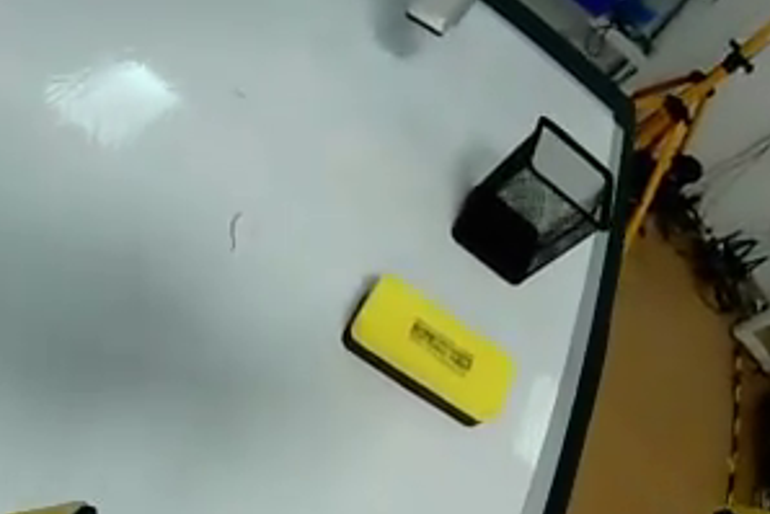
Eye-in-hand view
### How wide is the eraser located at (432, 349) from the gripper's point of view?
54 mm.

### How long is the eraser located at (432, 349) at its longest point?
114 mm.

